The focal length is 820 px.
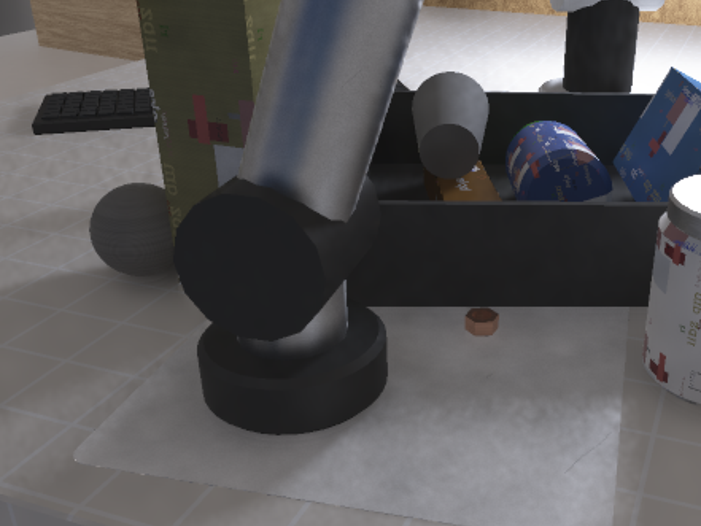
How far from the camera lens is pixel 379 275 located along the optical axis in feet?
1.82

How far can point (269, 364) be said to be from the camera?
44.2cm

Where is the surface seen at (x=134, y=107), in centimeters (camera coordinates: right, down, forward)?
(-24.6, -18.0, 100.3)

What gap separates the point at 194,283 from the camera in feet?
1.40

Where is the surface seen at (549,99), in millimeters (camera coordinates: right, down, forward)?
(192, -159, 782)

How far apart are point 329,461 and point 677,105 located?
41.3 centimetres

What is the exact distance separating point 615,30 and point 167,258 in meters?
0.57

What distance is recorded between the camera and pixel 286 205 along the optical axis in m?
0.40

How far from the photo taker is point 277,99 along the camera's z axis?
1.259ft

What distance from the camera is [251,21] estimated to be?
505 mm

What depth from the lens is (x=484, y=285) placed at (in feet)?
1.81

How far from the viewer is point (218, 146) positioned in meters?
0.55

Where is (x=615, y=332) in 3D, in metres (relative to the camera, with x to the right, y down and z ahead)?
(0.171, 0.045, 0.517)

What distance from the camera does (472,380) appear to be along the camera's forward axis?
1.568 ft
